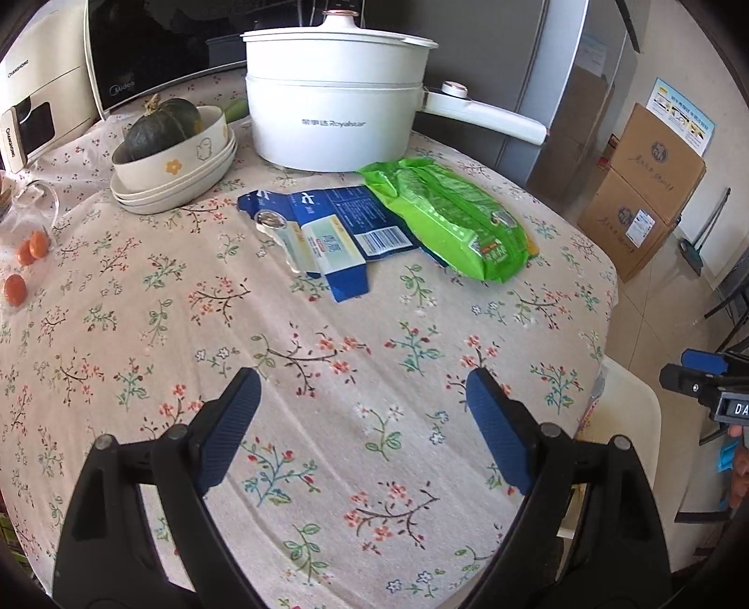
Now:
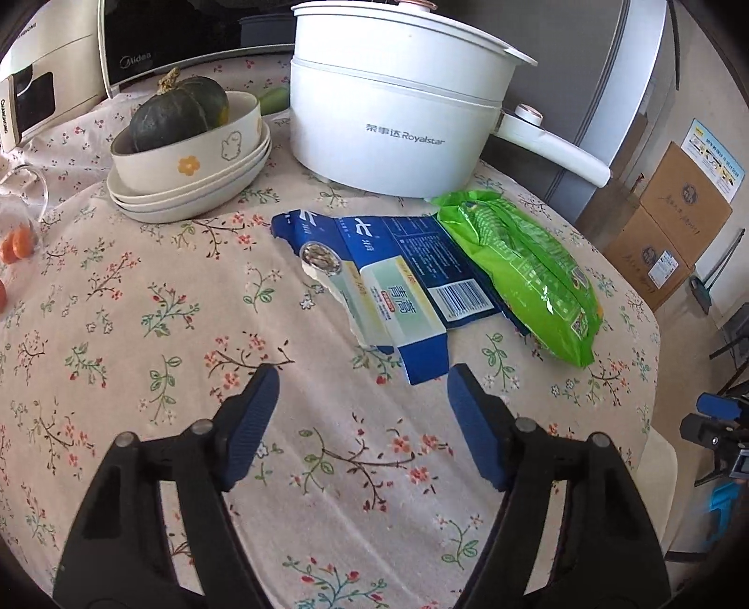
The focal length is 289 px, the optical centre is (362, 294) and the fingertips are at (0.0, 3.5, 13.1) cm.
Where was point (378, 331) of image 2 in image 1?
[310, 264]
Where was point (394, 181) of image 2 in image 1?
[331, 160]
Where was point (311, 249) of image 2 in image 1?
[263, 214]
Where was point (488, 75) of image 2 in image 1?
[401, 64]
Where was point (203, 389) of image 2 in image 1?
[187, 317]
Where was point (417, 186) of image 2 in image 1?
[349, 161]
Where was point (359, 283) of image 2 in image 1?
[299, 234]
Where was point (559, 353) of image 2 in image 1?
[466, 272]
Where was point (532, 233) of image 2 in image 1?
[455, 186]
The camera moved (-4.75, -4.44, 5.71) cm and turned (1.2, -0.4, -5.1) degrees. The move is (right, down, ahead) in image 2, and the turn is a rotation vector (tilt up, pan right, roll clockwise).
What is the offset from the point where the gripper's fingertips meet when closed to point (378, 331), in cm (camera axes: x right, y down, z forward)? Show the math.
Same point in image 1: (310, 264)
Lens distortion: small
Corrected for the turn = (310, 264) rotated by (-1.2, 0.4, 5.1) degrees = (315, 266)
Shift in y = 266 − 331 = -65 px
Pixels from centre = 266 − 294 = -28 px
Depth = (focal length × move down − pixels from centre × move ahead) ÷ shift = (289 × (-4.44) − (-28) × 5.71) ÷ (-65) = (-1283.16 − (-159.88)) ÷ (-65) = -1123.28 ÷ (-65) = 17.3 cm
Right of the camera = (x − centre x) × depth ÷ focal length = (378 − 362) × 17.3 ÷ 289 = 1.0 cm
Down from the camera = (y − centre y) × depth ÷ focal length = (331 − 294) × 17.3 ÷ 289 = 2.2 cm
From the fingertips = (right, down, depth) − fingertips = (1.0, 2.2, 17.3) − (0.0, 3.5, 13.1) = (1.0, -1.3, 4.2) cm
If I closed now, would that point be between the fingertips? no
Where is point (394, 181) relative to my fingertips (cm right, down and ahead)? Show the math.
Same point in image 1: (331, 160)
Lens distortion: too large to triangulate
Estimated depth ≈ 23.9 cm
Right of the camera ≈ 2.9 cm
Down from the camera ≈ -10.0 cm
From the fingertips = (right, down, depth) − fingertips = (2.9, -10.0, 23.9) − (0.0, 3.5, 13.1) = (2.9, -13.5, 10.8) cm
If I closed now, would that point be between the fingertips? no
